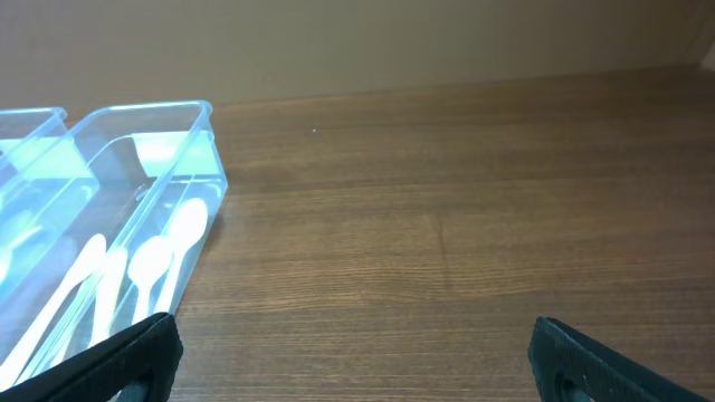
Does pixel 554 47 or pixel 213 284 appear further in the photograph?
pixel 554 47

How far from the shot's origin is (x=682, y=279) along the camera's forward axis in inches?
11.39

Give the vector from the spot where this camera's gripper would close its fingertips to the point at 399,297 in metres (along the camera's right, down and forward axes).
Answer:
(0.037, 0.045, 0.201)

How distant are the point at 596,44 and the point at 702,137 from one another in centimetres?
20.6

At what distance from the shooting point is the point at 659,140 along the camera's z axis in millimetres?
431

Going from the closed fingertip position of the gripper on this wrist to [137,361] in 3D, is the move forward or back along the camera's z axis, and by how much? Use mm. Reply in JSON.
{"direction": "back", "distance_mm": 18}

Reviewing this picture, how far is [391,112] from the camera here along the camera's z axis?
1.726ft

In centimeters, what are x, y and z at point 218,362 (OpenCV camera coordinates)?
(-10.0, 12.0, 26.6)

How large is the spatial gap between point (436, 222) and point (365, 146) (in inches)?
6.09

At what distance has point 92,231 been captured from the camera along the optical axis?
378 mm

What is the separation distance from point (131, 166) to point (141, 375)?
409 millimetres

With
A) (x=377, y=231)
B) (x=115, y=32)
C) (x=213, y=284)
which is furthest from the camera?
(x=115, y=32)

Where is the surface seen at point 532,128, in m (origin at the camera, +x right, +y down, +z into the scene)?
(0.232, -0.093, 0.469)

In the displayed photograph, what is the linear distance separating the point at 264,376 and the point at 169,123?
27.6 centimetres

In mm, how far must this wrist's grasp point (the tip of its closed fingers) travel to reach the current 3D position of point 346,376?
181

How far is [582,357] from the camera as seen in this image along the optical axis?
7.4 centimetres

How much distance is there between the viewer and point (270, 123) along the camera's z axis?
52.9cm

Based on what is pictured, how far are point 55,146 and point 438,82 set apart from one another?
498mm

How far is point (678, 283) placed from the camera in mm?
288

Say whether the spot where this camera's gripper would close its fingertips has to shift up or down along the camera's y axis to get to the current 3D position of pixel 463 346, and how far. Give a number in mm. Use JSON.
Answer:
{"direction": "down", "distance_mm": 72}

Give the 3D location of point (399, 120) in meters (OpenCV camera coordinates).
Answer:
(0.063, -0.112, 0.508)

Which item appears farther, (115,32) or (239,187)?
(115,32)

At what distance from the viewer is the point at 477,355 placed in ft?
0.841

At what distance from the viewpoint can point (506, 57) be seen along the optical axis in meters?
0.553

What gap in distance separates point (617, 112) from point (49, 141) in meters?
0.681

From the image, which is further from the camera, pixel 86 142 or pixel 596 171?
pixel 596 171

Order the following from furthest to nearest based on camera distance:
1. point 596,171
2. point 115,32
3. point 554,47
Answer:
1. point 554,47
2. point 115,32
3. point 596,171
